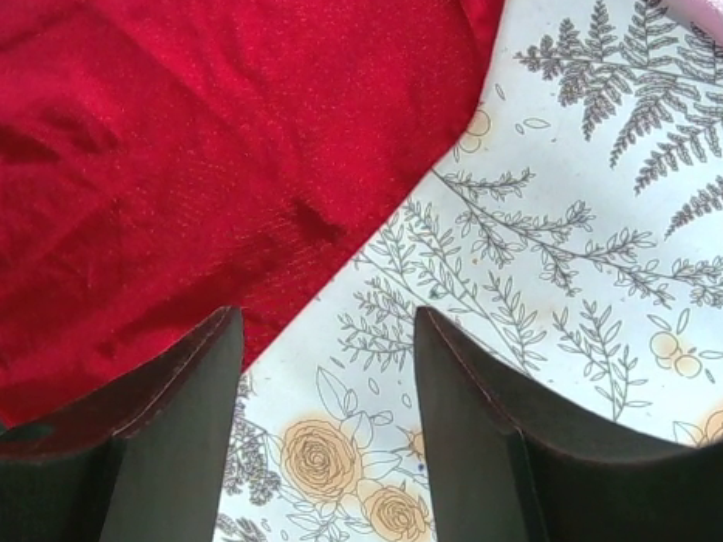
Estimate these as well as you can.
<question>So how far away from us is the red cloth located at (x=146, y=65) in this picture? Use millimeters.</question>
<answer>About 284 millimeters from the camera.</answer>
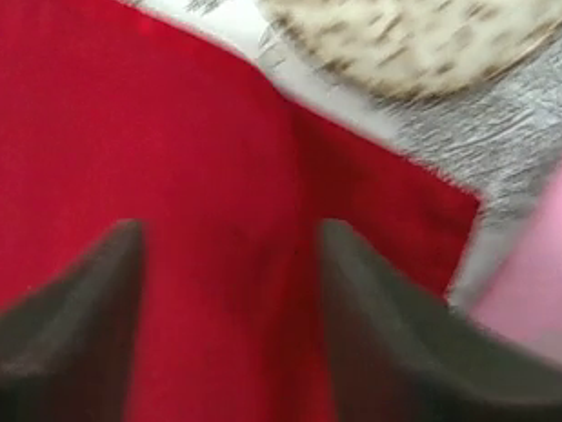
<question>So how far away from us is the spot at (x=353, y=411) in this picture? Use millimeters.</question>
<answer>About 117 millimeters from the camera.</answer>
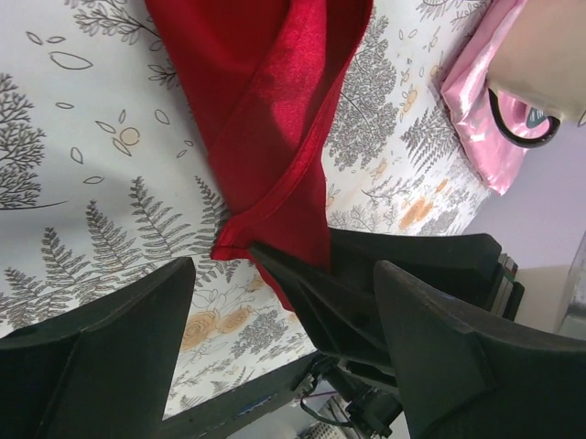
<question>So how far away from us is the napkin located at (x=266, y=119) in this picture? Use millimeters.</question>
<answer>About 132 millimeters from the camera.</answer>
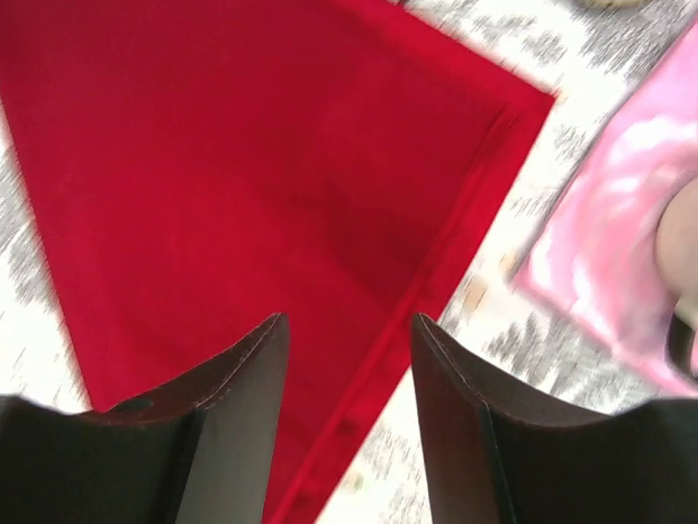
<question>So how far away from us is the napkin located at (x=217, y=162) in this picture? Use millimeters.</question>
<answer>About 274 millimeters from the camera.</answer>
